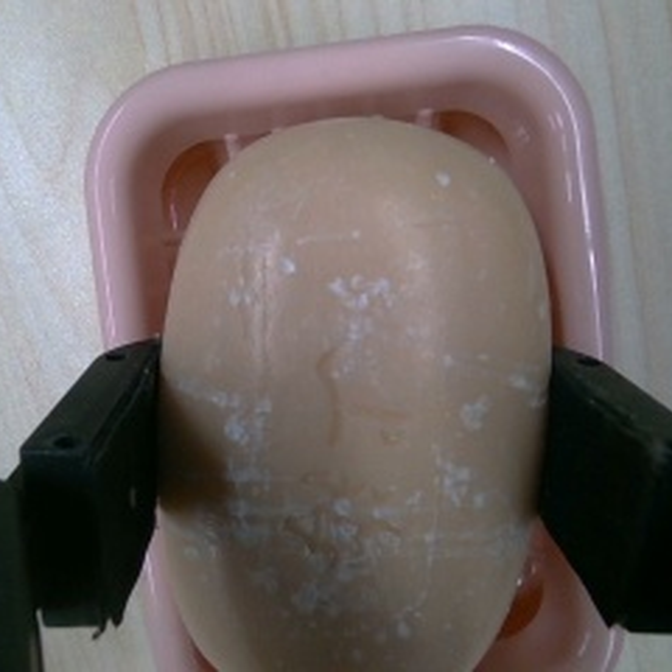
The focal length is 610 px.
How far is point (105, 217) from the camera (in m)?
0.099
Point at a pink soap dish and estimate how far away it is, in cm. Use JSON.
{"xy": [474, 82], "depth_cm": 9.6}
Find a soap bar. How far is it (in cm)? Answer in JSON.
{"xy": [359, 323], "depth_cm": 6.9}
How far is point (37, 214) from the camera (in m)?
0.134
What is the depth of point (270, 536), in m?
0.075
